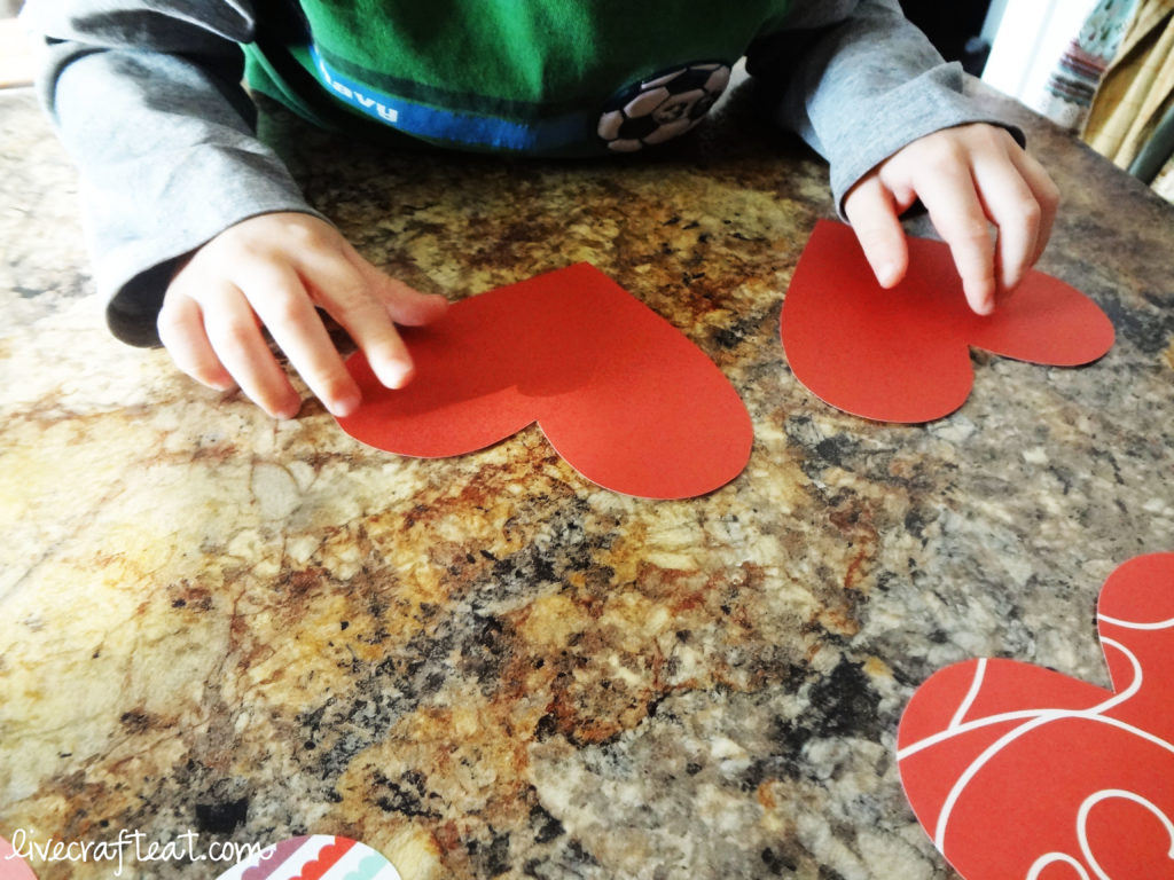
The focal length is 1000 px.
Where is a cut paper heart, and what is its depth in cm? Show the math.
Position in the image: (564, 386)
Endpoints: (349, 358), (746, 414)
Apparent size = sqrt((746 - 349)^2 + (414 - 358)^2) = 401 px
Physical size ≈ 11.5 cm
Depth = focal length * physical size / apparent size = 1000 * 11.5 / 401 = 28.7 cm
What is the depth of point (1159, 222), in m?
0.357
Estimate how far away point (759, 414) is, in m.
0.288
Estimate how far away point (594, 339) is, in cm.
30.1
